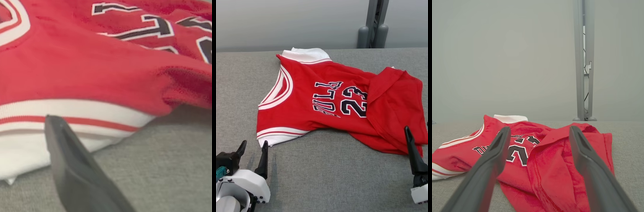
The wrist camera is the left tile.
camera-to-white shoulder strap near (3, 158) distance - 15.2 cm.
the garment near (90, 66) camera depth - 19.8 cm.
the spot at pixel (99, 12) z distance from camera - 28.5 cm.
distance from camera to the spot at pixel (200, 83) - 20.4 cm.
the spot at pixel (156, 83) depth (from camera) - 18.9 cm.
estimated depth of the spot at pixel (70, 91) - 17.3 cm.
